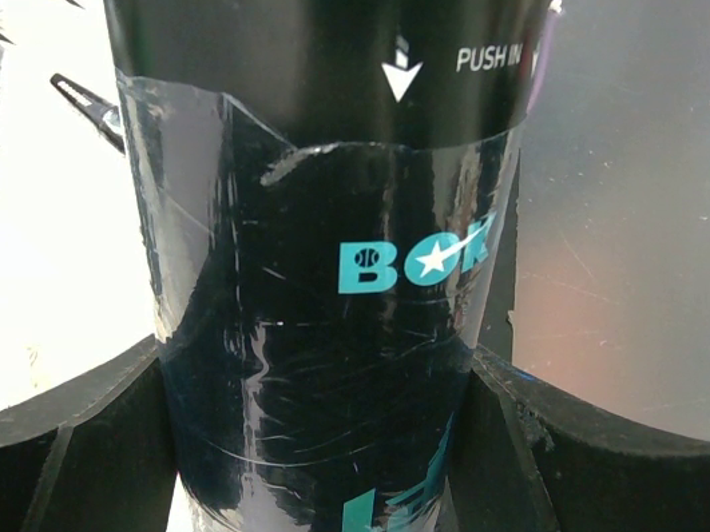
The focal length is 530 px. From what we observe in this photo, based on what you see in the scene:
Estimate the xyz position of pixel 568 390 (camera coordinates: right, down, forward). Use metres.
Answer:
(0.152, 0.089, 0.382)

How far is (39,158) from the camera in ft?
1.091

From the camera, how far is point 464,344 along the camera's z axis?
0.308 ft

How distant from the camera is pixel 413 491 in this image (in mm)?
104

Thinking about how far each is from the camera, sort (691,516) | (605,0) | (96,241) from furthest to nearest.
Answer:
(605,0) → (96,241) → (691,516)

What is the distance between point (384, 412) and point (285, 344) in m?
0.022

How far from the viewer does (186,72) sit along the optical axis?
6.1cm

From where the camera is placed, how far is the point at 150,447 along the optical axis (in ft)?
0.336

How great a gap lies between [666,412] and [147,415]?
406 mm

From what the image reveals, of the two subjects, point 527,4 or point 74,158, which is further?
point 74,158

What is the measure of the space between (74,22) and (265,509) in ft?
1.256

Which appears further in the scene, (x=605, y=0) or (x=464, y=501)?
(x=605, y=0)

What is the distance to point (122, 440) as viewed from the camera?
0.087 m

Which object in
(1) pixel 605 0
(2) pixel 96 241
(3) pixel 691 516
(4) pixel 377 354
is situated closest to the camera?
(3) pixel 691 516

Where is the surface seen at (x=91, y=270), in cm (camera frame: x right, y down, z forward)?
(-17.0, 0.3, 32.7)

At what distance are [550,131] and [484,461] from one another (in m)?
0.372

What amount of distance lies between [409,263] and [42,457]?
53mm

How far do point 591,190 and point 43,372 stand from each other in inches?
16.14

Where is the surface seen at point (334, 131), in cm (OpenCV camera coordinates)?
(-0.2, -1.5, 6.0)

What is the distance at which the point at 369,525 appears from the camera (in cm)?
10.2

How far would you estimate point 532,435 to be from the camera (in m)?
0.080

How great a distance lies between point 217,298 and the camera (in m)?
0.076

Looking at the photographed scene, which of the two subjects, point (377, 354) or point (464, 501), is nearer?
point (377, 354)
